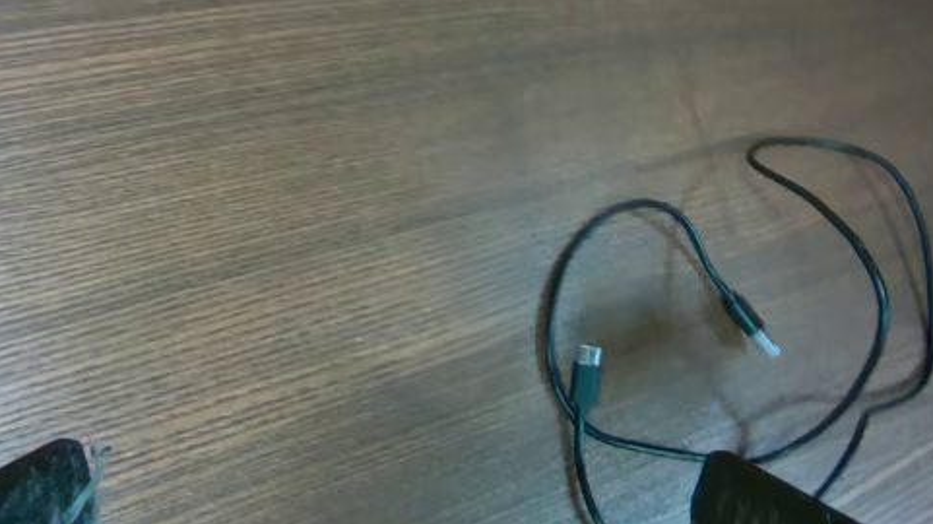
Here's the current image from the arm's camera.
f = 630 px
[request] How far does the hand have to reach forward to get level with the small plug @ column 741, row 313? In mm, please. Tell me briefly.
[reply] Around 170 millimeters to go.
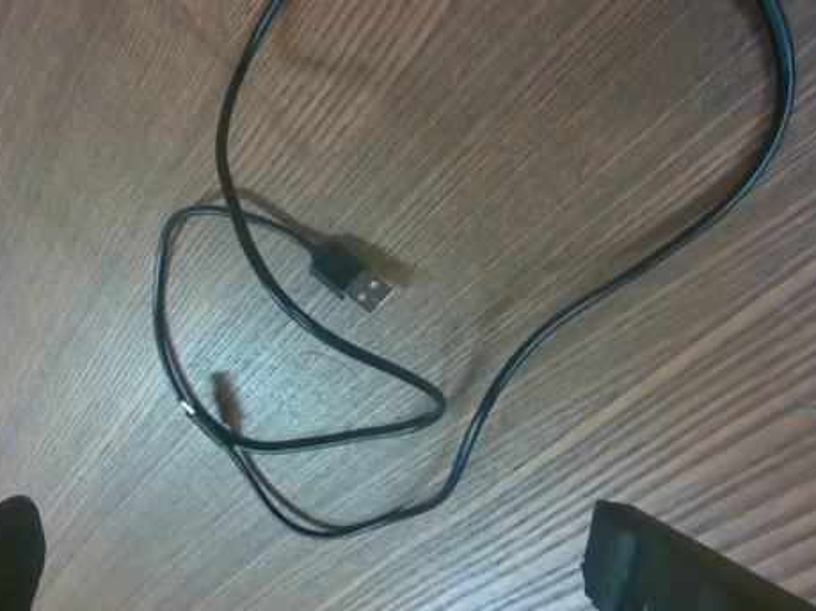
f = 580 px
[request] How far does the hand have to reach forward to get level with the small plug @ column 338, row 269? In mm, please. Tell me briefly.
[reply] Around 114 millimeters to go.
